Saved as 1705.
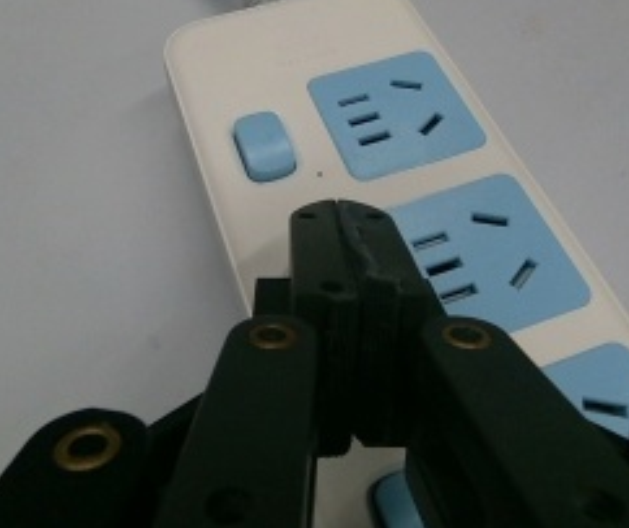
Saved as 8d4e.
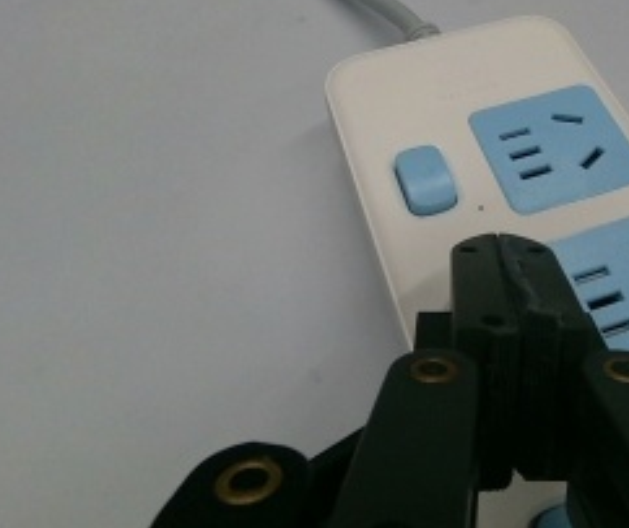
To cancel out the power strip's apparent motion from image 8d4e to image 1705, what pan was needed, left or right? left
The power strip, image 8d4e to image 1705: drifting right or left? left
